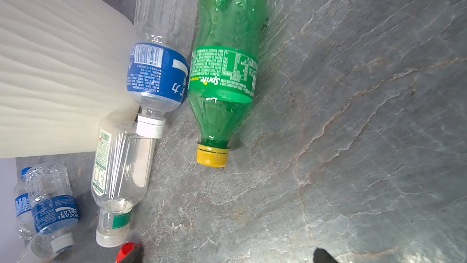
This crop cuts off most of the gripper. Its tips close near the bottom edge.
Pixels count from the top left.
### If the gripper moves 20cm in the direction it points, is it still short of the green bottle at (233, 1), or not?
no

